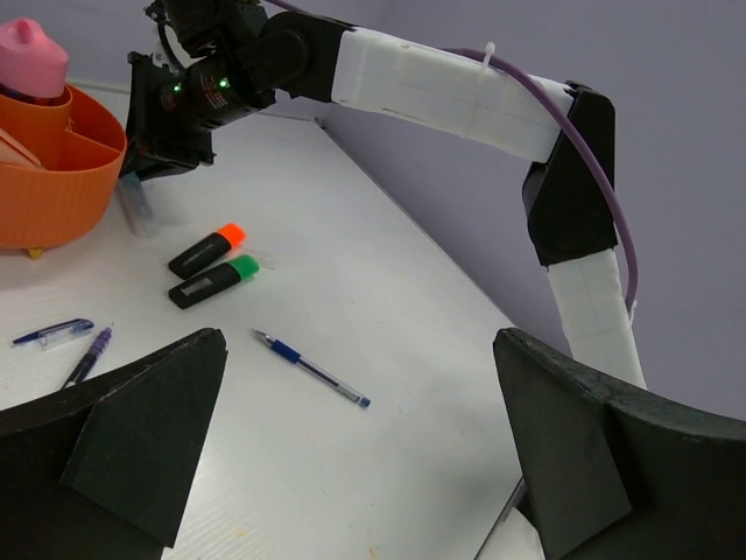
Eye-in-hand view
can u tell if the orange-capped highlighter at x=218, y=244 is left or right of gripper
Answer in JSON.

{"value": "left"}

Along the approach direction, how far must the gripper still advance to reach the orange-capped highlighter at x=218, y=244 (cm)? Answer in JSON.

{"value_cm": 25.2}

